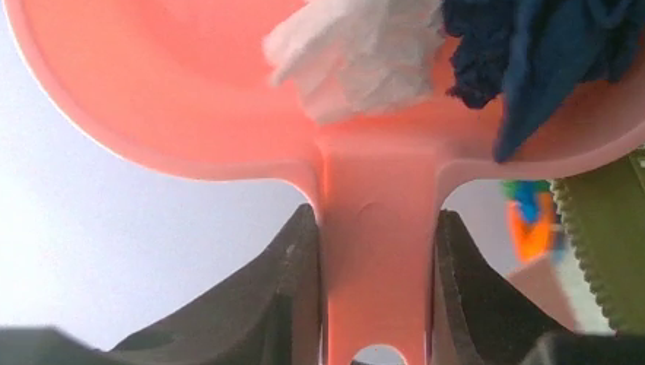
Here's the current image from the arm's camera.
> checking depth order, the pink dustpan located at (174, 8) or the spot at pixel (280, 250) nearer the camera?
the spot at pixel (280, 250)
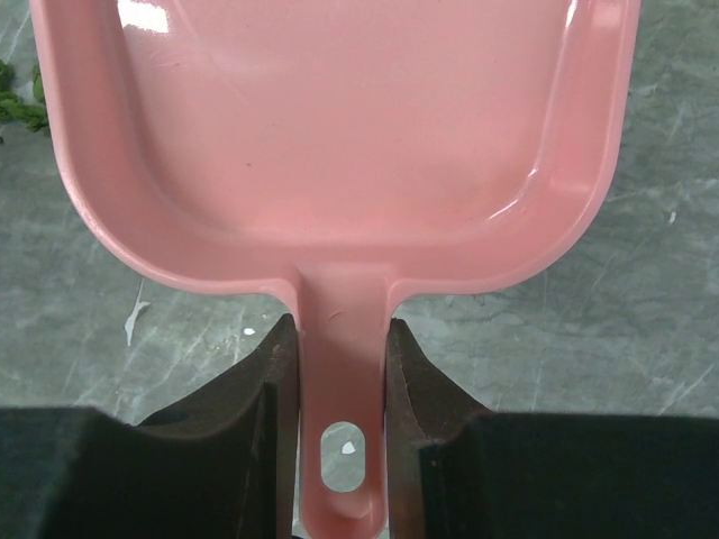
> checking depth order, the pink dustpan located at (330, 124) or the spot at pixel (98, 334) nearer the camera?
the pink dustpan located at (330, 124)
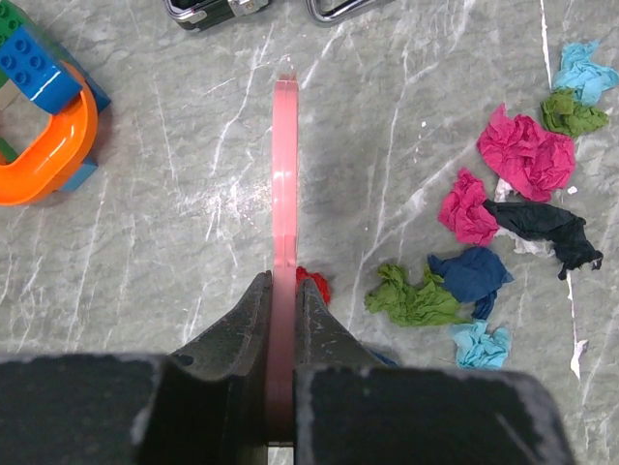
> checking depth order, the flat pink sweeper located at (285, 184) or the spot at pixel (451, 277) nearer the camera?
the flat pink sweeper located at (285, 184)
